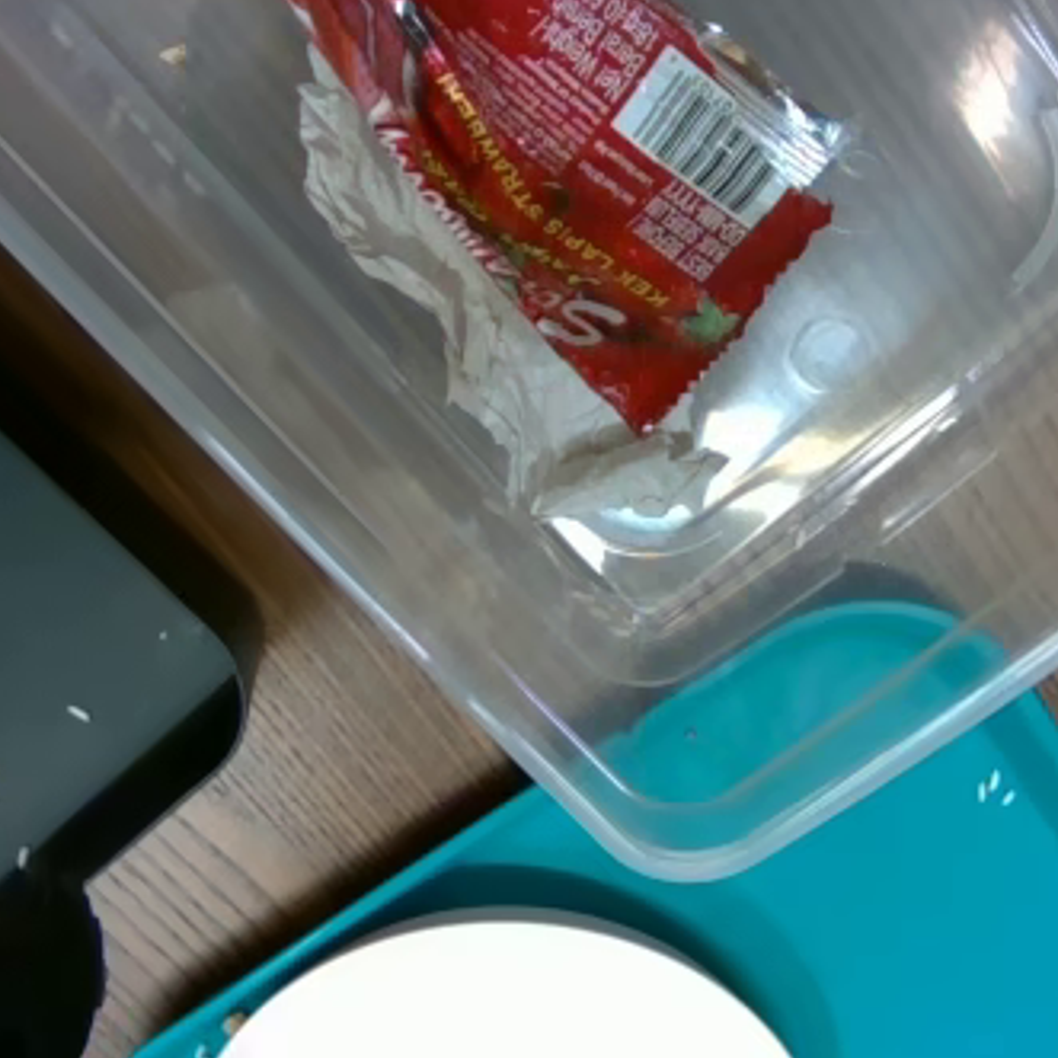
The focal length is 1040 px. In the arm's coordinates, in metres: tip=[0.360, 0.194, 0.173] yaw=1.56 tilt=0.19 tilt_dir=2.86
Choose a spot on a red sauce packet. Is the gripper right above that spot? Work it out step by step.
Red sauce packet: at (612, 155)
Going straight down, the gripper lands at: (562, 510)
Offset right in the image: about 0.008 m
Offset up in the image: about 0.078 m
Image right, in the arm's axes = (cos(yaw), sin(yaw)) = (cos(1.56), sin(1.56)) = (0.011, 1.000)
Image up, in the arm's axes = (-sin(yaw), cos(yaw)) = (-1.000, 0.011)
Move = offset right * image right + offset up * image up = 0.008 * (0.011, 1.000) + 0.078 * (-1.000, 0.011) = (-0.078, 0.009) m
Goal = tip + move = (0.360, 0.194) + (-0.078, 0.009) = (0.282, 0.203) m
Distance to move = sqrt((-0.078)^2 + 0.009^2) = 0.079 m
Lined up (within 0.02 m)? 0.079 >= 0.02, so no
